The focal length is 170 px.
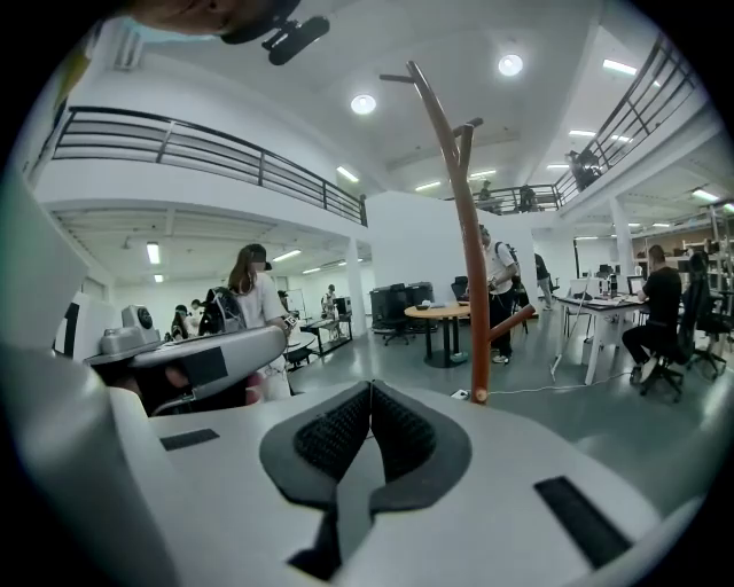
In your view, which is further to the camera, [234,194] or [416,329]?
[416,329]

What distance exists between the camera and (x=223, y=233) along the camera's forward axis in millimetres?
2621

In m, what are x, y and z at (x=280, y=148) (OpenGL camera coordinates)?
(-1.960, 3.173, -2.861)

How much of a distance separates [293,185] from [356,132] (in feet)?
10.282

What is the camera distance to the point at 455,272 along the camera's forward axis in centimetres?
406.0

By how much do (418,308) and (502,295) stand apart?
116.7cm

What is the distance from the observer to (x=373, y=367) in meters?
2.563

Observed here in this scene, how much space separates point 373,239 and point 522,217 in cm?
406.5

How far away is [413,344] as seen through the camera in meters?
3.279

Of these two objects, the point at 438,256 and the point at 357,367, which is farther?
the point at 438,256

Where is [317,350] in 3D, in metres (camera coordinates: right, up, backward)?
(-1.096, -1.146, -3.381)

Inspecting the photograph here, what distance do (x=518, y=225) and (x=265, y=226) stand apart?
5.778 metres

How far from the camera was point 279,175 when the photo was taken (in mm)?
2587

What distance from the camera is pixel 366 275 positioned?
6.476 metres

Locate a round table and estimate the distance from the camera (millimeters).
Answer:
(443, 313), 2042 millimeters

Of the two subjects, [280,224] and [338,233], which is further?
[338,233]

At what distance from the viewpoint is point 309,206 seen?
308.2 cm

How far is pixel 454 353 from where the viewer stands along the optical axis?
2479 millimetres
